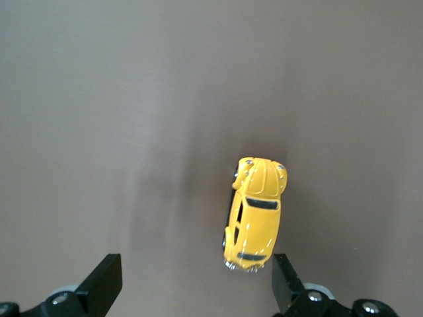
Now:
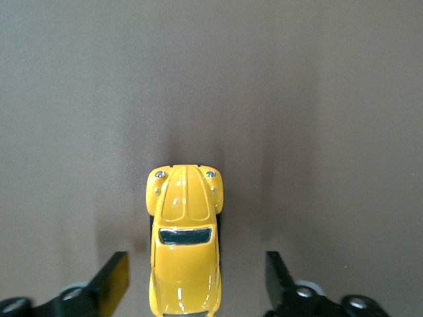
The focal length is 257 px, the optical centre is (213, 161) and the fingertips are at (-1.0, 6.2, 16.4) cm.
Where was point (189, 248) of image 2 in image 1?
[264, 212]
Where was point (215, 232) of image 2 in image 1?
[280, 204]
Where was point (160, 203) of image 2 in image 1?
[248, 181]
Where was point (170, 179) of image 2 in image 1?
[255, 166]
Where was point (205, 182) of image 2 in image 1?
[277, 172]
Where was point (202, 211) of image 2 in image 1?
[273, 190]
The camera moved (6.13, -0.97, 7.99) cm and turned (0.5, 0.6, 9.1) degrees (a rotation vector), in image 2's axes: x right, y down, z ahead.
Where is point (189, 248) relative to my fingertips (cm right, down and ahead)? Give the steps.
Same point in image 1: (264, 212)
Lens distortion: small
Corrected for the turn = (264, 212) rotated by (-0.5, -0.6, -9.1) degrees = (269, 206)
Disparity in x = 269 − 189 = 80 px
Pixels from centre = 269 − 213 = 56 px
Depth = (focal length × move right − pixels from centre × move ahead) ÷ disparity = (257 × 6.13 − 56 × 7.99) ÷ 80 = (1575.41 − 447.44) ÷ 80 = 1127.97 ÷ 80 = 14.1 cm
Right of the camera = (x − centre x) × depth ÷ focal length = (189 − 213) × 14.1 ÷ 257 = -1.3 cm
Down from the camera = (y − centre y) × depth ÷ focal length = (248 − 161) × 14.1 ÷ 257 = 4.8 cm
Offset = (right, down, depth) − fingertips = (-1.3, 4.8, 14.1) − (-1.0, 6.2, 16.4) = (-0.3, -1.4, -2.3) cm
Between the fingers? maybe
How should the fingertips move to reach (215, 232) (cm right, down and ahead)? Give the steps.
Same point in image 1: (280, 204)
Lens distortion: small
Corrected for the turn = (280, 204) rotated by (-0.5, -0.6, -9.1) degrees = (283, 195)
Disparity in x = 283 − 215 = 68 px
Pixels from centre = 283 − 213 = 70 px
Depth = (focal length × move right − pixels from centre × move ahead) ÷ disparity = (257 × 6.13 − 70 × 7.99) ÷ 68 = (1575.41 − 559.3) ÷ 68 = 1016.11 ÷ 68 = 14.9 cm
Right of the camera = (x − centre x) × depth ÷ focal length = (215 − 213) × 14.9 ÷ 257 = 0.1 cm
Down from the camera = (y − centre y) × depth ÷ focal length = (232 − 161) × 14.9 ÷ 257 = 4.1 cm
Offset = (right, down, depth) − fingertips = (0.1, 4.1, 14.9) − (-1.0, 6.2, 16.4) = (1.1, -2.1, -1.5) cm
Between the fingers? no
